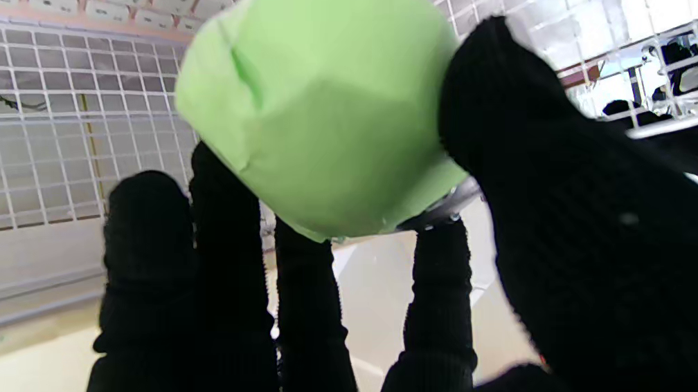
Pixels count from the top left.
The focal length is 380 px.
- Let me know the depth of pixel [257, 63]. (Unit: centimeters) Return JSON.
- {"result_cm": 8.2}
- Pixel [442, 264] further away than pixel [404, 158]? Return JSON.
- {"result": true}
- Give me the depth of pixel [533, 96]. (Unit: centimeters) Return JSON.
- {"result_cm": 6.8}
- camera to pixel [436, 61] distance pls
(Unit: centimeters) Return JSON.
- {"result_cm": 8.6}
- Camera distance of pixel [136, 200] in centimeters? Return JSON.
- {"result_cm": 8.6}
